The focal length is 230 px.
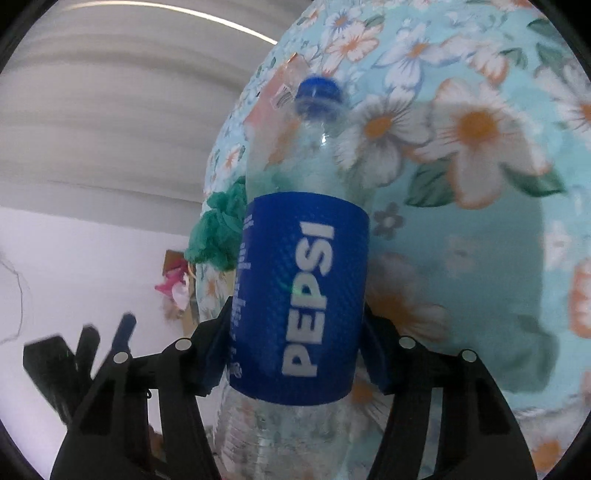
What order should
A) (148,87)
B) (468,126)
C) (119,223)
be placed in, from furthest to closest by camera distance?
(119,223) → (148,87) → (468,126)

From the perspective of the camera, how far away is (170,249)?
1.223 m

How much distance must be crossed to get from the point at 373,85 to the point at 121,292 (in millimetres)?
1715

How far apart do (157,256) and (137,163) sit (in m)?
0.577

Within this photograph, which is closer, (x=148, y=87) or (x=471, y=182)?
(x=471, y=182)

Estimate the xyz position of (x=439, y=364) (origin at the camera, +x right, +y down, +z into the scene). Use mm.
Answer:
(57, 47, 66)

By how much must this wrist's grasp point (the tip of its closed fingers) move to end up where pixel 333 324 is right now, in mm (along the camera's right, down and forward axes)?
(14, -6, -49)

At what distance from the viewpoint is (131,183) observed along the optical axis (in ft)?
3.347

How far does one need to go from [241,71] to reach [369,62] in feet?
3.184

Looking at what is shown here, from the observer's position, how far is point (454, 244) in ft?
0.257

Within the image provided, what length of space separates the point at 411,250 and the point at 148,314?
5.553 feet

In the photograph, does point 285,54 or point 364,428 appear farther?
point 285,54

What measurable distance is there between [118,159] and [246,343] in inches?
51.14

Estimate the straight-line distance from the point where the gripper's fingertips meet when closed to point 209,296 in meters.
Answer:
0.235

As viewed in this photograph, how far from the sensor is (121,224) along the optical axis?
0.977 metres

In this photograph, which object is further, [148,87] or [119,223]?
[119,223]

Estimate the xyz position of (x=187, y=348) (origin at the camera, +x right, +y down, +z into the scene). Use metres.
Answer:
(-0.041, 0.040, 0.074)

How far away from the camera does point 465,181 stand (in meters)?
0.074

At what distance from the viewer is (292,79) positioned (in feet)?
0.698

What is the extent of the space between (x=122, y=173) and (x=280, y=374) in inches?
53.16

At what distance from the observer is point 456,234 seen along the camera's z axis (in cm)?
7.8

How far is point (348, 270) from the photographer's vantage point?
0.085m

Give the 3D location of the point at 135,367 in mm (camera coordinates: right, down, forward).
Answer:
(-63, 50, 64)

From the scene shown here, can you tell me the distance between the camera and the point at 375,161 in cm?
11.5

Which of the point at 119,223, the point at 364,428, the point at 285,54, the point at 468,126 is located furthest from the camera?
the point at 119,223

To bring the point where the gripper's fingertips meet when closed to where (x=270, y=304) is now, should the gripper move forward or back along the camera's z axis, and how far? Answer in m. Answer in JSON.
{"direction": "back", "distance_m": 0.048}

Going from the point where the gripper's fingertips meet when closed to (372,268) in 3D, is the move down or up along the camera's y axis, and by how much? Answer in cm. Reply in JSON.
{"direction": "up", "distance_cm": 2.4}
